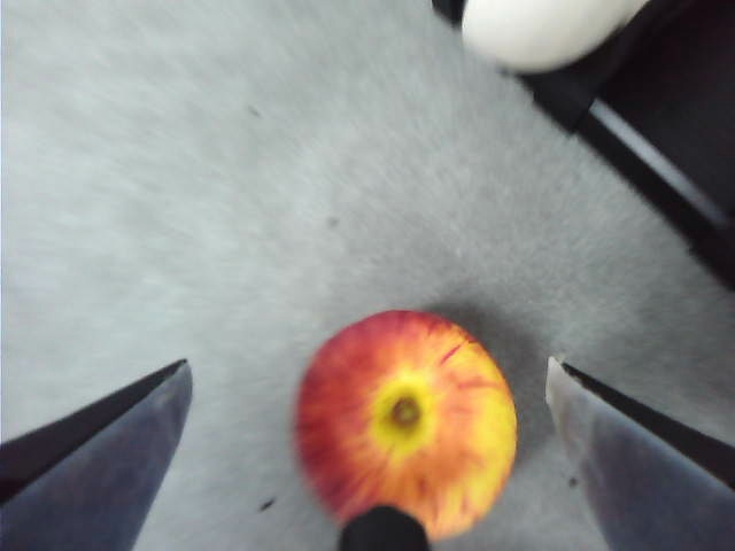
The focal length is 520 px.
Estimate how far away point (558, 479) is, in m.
0.196
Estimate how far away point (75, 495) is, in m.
0.085
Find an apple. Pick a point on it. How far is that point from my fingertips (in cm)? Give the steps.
Where the fingertips would meet: pixel (376, 373), depth ≈ 13.4 cm
Apple: pixel (407, 410), depth ≈ 15.0 cm
Ahead = object depth − fingertip depth = 15.0 − 13.4 = 1.6 cm
Right of the fingertips ≈ 0.9 cm
Down from the fingertips ≈ 1.4 cm
Distance = √(ahead² + right² + down²) = √(1.6² + 0.9² + 1.4²) = 2.3 cm
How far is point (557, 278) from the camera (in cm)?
21.1
